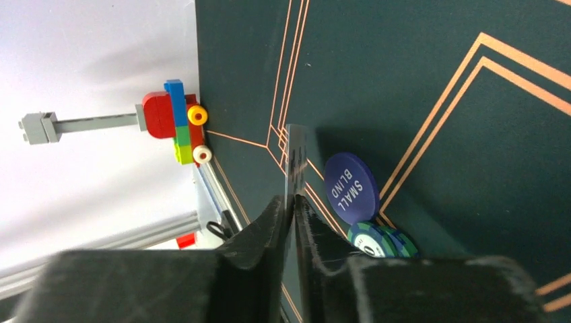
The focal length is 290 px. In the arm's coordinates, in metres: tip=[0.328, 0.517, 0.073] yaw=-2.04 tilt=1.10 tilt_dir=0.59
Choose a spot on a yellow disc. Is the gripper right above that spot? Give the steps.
Yellow disc: pixel (196, 111)
Spot straight below the gripper: (360, 195)
Offset right in the image ≈ -0.325 m
Offset up in the image ≈ 0.001 m
Image right, in the arm's axes = (cos(yaw), sin(yaw)) = (cos(-2.04), sin(-2.04)) = (-0.452, -0.892)
Image up, in the arm's axes = (-sin(yaw), cos(yaw)) = (0.892, -0.452)
Move = offset right · image right + offset up · image up = -0.325 · (-0.452, -0.892) + 0.001 · (0.892, -0.452) = (0.148, 0.289) m
Target = tip + move = (0.328, 0.517) + (0.148, 0.289) = (0.476, 0.806) m
Distance to move = √(0.148² + 0.289²) = 0.325 m
Lined up (within 0.02 m)? 0.325 ≥ 0.02, so no
